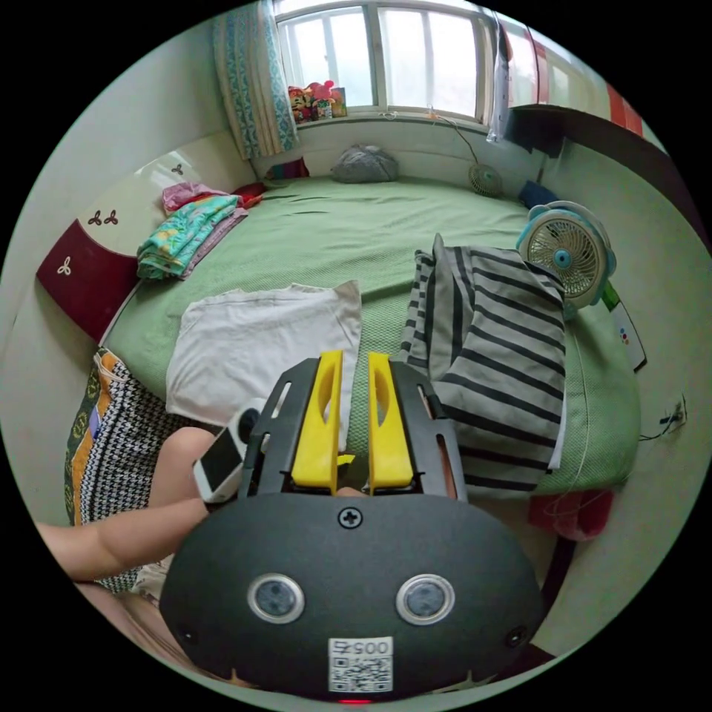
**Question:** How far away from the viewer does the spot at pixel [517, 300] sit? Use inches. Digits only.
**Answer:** 9.0

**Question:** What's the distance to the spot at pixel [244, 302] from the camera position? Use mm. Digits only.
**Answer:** 488

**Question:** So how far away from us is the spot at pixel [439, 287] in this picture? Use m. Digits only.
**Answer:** 0.226

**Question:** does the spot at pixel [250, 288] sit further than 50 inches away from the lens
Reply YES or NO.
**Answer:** NO

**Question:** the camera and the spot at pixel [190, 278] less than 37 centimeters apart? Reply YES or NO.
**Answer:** NO

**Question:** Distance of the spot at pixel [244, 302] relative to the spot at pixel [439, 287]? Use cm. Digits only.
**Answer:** 47.9

